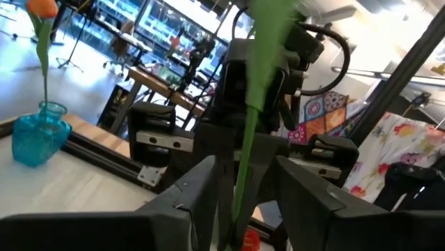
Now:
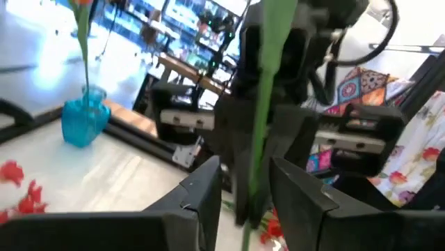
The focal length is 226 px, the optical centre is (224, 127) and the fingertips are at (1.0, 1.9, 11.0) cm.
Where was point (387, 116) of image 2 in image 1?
[343, 146]
